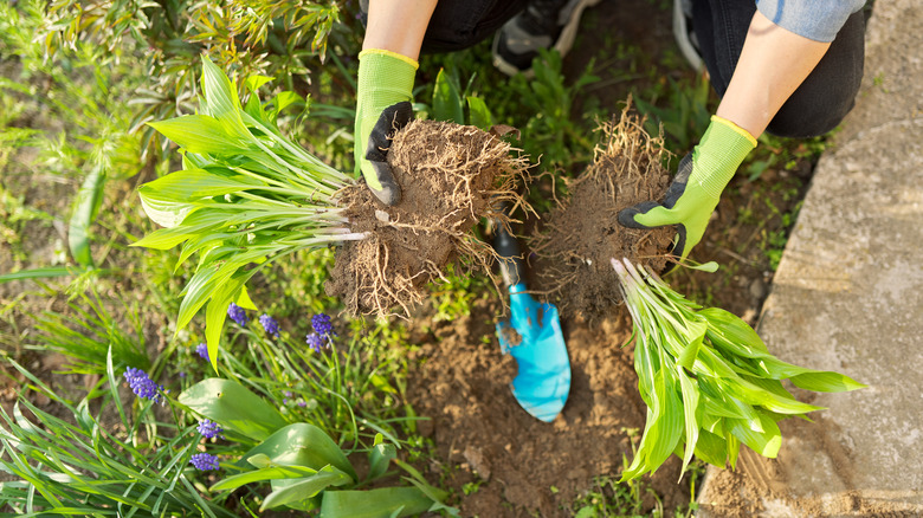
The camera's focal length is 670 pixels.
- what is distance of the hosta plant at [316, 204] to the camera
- 80.0 cm
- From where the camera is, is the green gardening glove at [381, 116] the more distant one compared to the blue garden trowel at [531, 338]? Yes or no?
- no
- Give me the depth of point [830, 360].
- 86.3 cm
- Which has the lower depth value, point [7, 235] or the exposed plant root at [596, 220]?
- the exposed plant root at [596, 220]
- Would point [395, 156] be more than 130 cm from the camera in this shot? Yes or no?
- no
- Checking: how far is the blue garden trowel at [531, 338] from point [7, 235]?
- 87.6 cm
